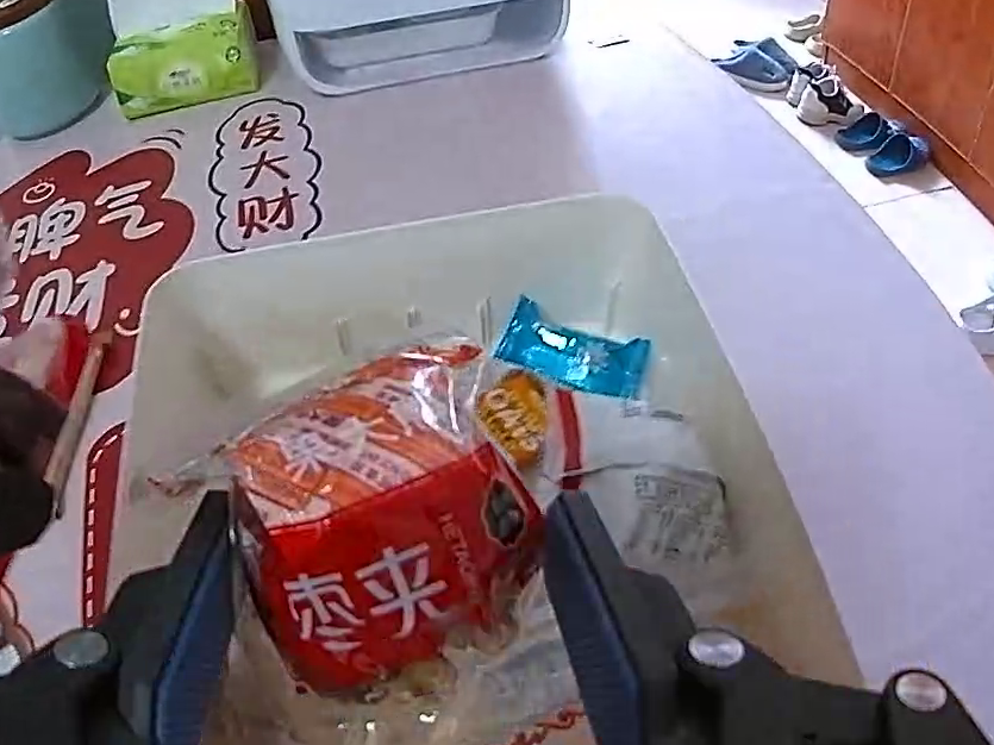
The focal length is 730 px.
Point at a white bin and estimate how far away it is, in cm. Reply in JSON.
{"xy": [244, 329], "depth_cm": 36.6}
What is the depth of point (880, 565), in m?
0.272
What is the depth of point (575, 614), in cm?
9.3
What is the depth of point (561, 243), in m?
0.352
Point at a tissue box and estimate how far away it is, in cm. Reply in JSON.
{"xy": [198, 60], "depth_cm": 60.0}
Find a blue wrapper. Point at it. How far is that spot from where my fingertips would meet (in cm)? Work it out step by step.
Where the fingertips would meet: pixel (401, 518), depth ≈ 12.9 cm
Blue wrapper: pixel (581, 361), depth ≈ 34.2 cm
Forward = object depth − fingertip depth = 34.2 − 12.9 = 21.3 cm
Right of the fingertips ≈ 8.8 cm
Down from the fingertips ≈ -1.6 cm
Distance = √(forward² + right² + down²) = √(21.3² + 8.8² + (-1.6)²) = 23.1 cm
